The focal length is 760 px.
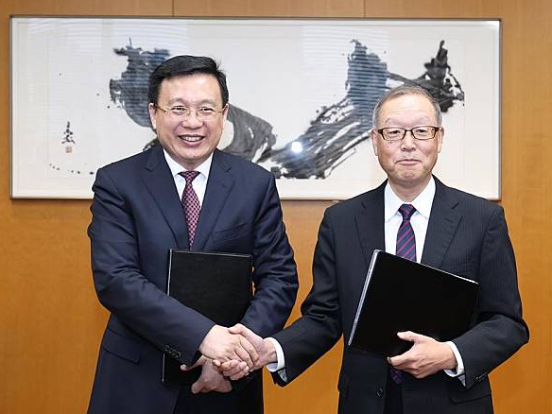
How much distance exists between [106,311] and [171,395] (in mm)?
1643

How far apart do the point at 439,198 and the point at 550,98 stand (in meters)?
1.86

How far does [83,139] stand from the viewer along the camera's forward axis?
11.7 feet

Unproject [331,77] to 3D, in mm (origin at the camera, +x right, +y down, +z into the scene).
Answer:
(262, -617, 3608)

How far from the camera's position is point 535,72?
3622 millimetres

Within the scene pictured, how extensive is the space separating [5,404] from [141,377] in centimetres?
183

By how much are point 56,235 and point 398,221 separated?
81.3 inches

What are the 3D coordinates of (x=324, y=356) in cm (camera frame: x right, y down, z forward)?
(24, 73, 369)

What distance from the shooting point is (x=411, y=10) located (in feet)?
11.9

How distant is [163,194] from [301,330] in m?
0.55

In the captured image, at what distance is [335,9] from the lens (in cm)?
361

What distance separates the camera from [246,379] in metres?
2.19

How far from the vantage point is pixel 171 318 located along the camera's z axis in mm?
2010

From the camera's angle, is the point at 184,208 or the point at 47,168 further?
the point at 47,168

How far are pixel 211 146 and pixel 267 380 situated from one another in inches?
69.0

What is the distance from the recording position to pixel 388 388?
1.98 meters

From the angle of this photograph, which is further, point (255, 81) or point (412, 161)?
point (255, 81)

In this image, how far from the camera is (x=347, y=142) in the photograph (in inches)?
142

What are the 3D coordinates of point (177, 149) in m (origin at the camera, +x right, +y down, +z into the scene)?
(-0.29, -0.17, 2.20)

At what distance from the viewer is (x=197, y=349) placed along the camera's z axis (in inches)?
78.6

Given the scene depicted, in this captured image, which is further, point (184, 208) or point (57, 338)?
point (57, 338)
